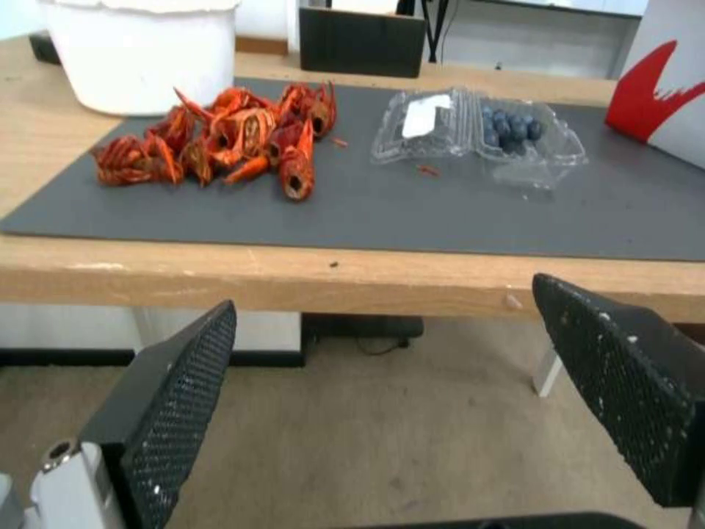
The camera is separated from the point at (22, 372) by 119.0 cm.
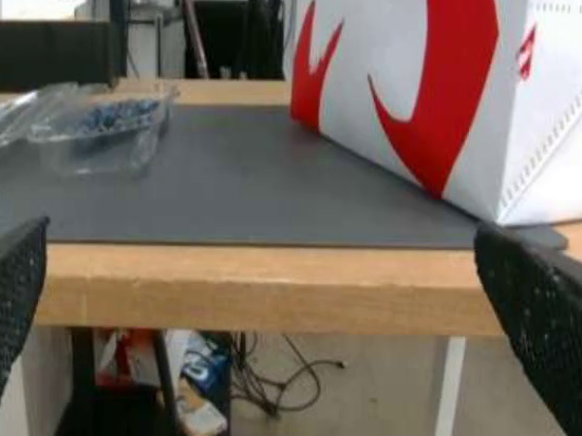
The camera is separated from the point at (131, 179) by 40.3 cm.
